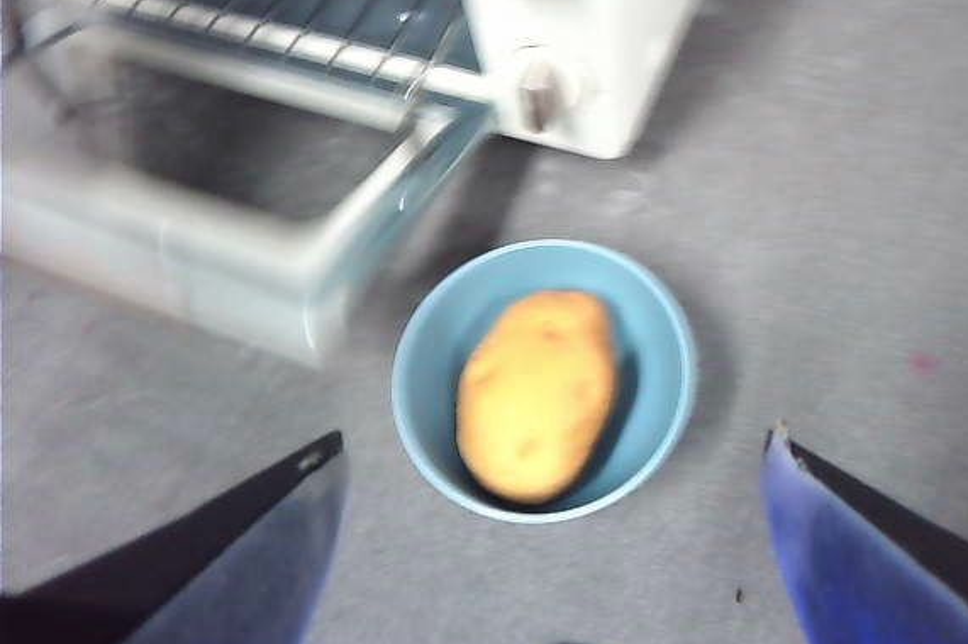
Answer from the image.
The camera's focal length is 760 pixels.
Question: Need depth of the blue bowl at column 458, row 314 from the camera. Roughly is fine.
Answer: 34 cm, roughly.

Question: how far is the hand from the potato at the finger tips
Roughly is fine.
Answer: About 17 cm straight-line.

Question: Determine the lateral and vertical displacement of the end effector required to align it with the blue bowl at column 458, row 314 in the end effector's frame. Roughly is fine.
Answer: Move the gripper 4 cm left and 6 cm down.

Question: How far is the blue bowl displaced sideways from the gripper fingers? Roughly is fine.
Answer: It's 4 cm left.

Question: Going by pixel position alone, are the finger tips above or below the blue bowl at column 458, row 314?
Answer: The finger tips appear below the blue bowl at column 458, row 314 in the frame.

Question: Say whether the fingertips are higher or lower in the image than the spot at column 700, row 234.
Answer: The fingertips are lower in the image.

